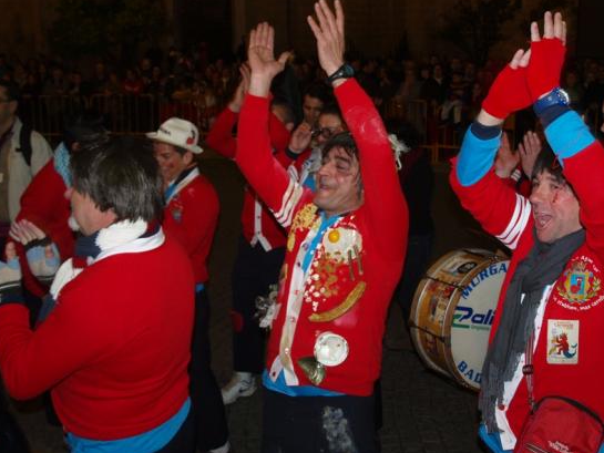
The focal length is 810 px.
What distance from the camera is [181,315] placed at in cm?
279

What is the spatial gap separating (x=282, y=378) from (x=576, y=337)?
1.17 m

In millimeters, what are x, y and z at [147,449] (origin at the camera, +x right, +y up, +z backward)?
(-527, -764, -2820)

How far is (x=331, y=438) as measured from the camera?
3.03 metres

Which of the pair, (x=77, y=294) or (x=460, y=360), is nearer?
(x=77, y=294)

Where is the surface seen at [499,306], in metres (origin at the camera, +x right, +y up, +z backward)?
(0.69, -0.28, -2.80)

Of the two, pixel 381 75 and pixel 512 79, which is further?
pixel 381 75

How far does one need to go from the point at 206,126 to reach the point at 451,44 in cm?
1228

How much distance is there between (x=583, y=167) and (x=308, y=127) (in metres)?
3.15

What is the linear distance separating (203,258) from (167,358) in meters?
1.76

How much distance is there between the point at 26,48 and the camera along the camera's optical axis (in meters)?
25.5

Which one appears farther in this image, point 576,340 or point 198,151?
point 198,151

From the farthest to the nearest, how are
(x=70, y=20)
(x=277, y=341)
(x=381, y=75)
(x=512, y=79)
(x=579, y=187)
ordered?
(x=70, y=20), (x=381, y=75), (x=277, y=341), (x=512, y=79), (x=579, y=187)

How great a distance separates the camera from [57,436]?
17.1 ft

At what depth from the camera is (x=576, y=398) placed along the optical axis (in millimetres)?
2450

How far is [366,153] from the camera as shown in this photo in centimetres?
283

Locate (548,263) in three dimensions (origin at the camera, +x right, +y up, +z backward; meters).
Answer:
(0.78, -0.12, -2.51)

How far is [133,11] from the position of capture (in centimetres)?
2309

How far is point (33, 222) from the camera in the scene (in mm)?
3026

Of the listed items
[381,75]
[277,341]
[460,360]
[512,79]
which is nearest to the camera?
[512,79]

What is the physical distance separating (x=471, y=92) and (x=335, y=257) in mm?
13909

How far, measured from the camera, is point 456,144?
15.7 m

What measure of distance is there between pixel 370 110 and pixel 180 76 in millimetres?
16899
